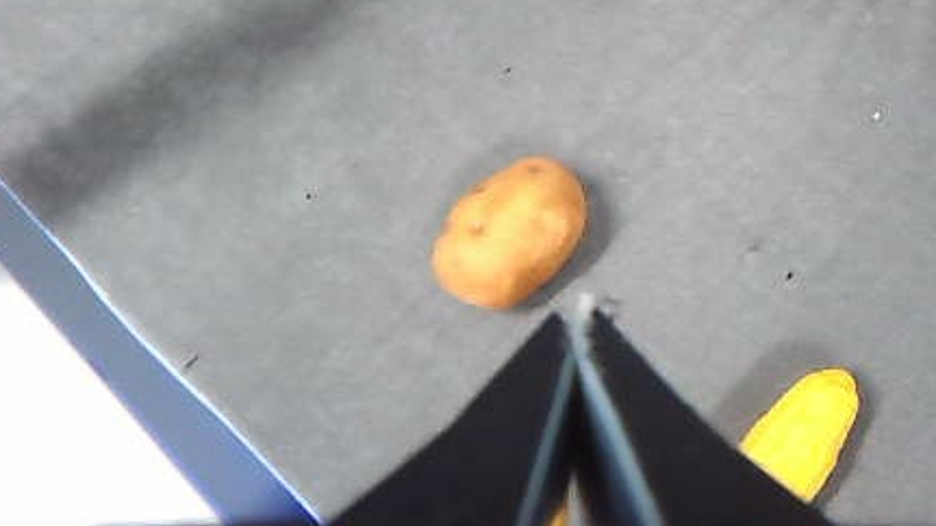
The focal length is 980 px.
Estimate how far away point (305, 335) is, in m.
0.538
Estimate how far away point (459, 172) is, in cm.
58.0
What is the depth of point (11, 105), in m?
0.628
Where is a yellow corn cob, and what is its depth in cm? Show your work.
Position in the image: (795, 437)
Edge pixels: (778, 400), (841, 449)
Span in the image = √((841 - 778)² + (449 - 400)²) = 80 px
Real span ≈ 3.6 cm
Distance from the camera = focal length · real span / span in the image = 980 · 3.6 / 80 = 44.1 cm
